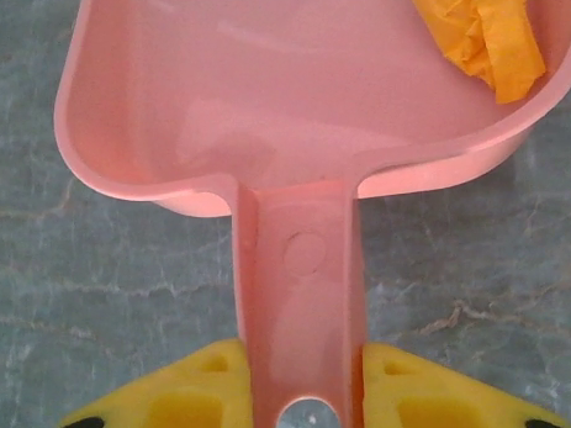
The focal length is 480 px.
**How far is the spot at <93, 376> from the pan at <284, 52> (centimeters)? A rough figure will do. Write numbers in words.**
twenty centimetres

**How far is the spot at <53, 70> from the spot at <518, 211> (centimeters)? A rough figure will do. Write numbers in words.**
twenty-nine centimetres

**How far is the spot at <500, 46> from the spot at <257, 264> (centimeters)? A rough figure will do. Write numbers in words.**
eight centimetres

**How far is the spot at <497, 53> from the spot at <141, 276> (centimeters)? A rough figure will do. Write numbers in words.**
twenty-one centimetres

